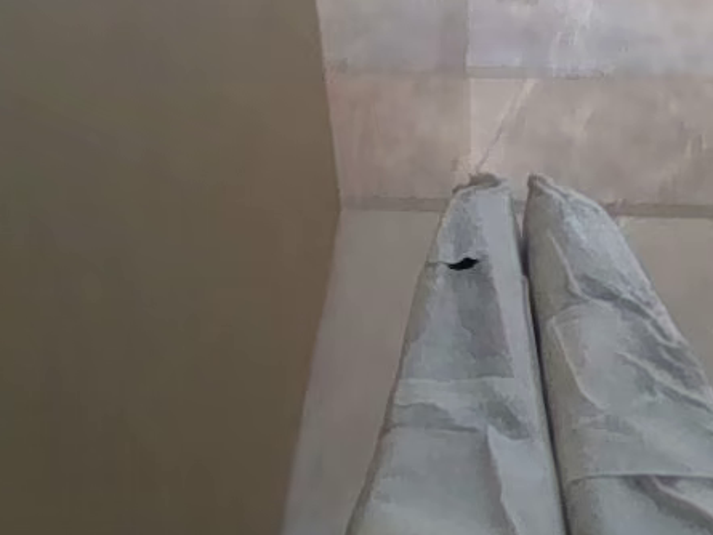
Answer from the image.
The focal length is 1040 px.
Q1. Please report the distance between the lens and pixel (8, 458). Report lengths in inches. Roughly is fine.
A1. 15

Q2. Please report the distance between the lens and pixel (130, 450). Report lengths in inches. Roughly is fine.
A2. 20

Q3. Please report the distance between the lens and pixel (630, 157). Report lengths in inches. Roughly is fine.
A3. 46

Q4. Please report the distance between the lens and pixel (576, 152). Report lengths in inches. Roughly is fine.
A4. 46

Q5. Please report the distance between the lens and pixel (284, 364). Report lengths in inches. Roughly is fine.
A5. 34

